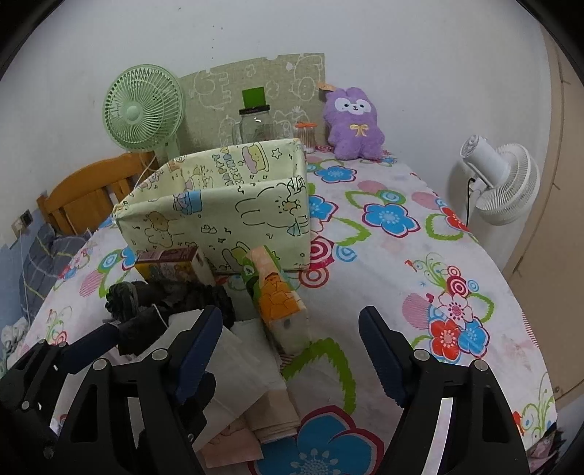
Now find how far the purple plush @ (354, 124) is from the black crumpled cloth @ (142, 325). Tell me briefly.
About 0.523 metres.

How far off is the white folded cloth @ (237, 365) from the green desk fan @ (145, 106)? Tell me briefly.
About 0.491 metres.

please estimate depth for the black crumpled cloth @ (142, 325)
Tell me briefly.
0.132 metres.

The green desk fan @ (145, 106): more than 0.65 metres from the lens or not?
no

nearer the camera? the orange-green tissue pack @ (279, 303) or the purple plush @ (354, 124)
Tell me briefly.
The orange-green tissue pack.

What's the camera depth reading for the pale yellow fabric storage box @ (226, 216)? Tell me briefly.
The depth is 0.177 metres.

